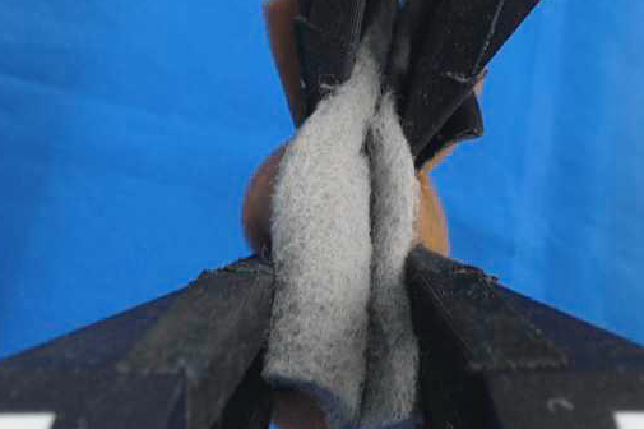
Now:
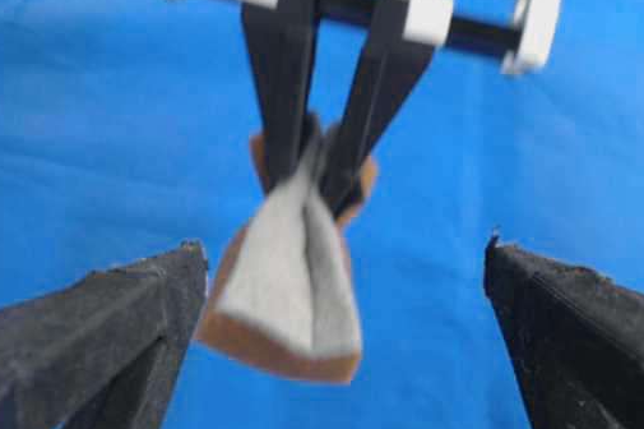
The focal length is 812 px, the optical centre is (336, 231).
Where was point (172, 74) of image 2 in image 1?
out of view
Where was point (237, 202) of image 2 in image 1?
[248, 137]
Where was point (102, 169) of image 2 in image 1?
[81, 87]
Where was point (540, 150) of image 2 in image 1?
[630, 73]
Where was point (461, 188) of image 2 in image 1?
[527, 124]
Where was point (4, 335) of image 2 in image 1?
on the gripper
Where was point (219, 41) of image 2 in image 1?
out of view
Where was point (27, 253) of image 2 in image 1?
out of view
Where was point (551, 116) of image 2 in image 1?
out of view
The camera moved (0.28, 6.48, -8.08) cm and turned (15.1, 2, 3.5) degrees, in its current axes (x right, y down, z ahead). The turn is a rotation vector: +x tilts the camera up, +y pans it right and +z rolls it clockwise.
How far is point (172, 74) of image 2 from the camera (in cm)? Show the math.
In image 1: out of view, so can't triangulate
Depth by eye ≈ 43.8 cm
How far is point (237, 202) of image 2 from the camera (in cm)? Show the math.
In image 1: (248, 137)
Lens distortion: small
Corrected for the turn = (248, 137) rotated by (-15.1, -2, -3.5) degrees = (219, 359)
Disparity in y = 359 - 202 = 157 px
Pixels from centre = 359 - 231 = 128 px
Depth = (focal length · move down - pixels from centre · move ahead) / disparity = (812 · 6.48 - 128 · (-8.08)) / 157 = (5261.76 - (-1034.24)) / 157 = 6296 / 157 = 40.1 cm
